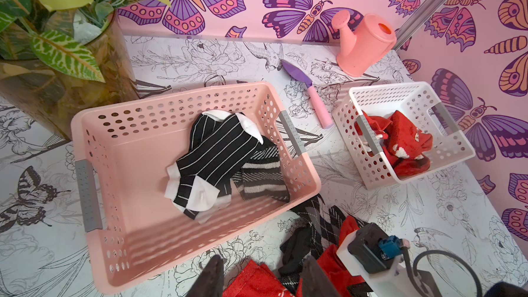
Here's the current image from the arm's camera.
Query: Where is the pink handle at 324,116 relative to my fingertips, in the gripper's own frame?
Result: right 13.9 cm; down 4.7 cm; forward 38.6 cm
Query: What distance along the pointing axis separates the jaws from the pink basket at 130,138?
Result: 24.2 cm
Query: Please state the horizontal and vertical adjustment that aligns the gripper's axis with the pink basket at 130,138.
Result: left 22.0 cm; down 3.9 cm
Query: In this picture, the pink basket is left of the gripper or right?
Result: left
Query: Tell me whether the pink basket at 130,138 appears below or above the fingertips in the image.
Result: above
